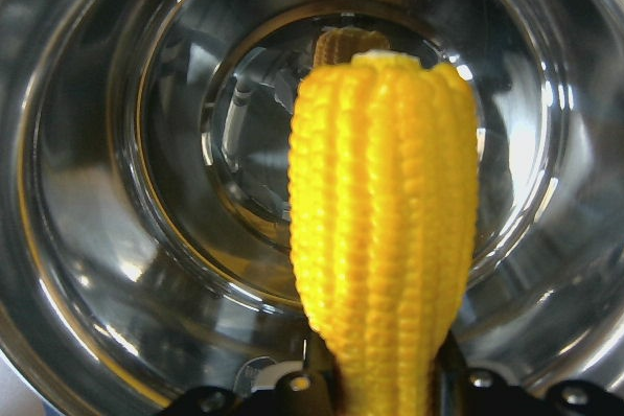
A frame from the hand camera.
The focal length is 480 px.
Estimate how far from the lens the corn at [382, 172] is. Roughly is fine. 4 inches
